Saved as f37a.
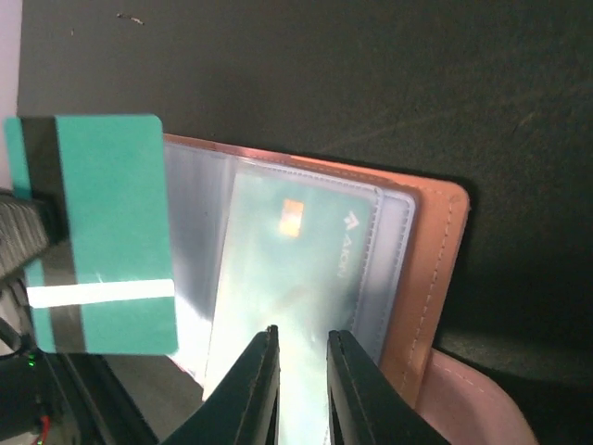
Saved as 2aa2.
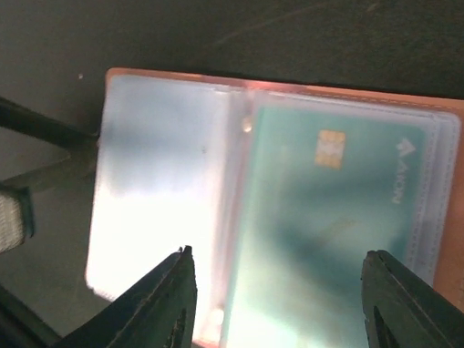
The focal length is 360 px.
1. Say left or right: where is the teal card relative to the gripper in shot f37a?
left
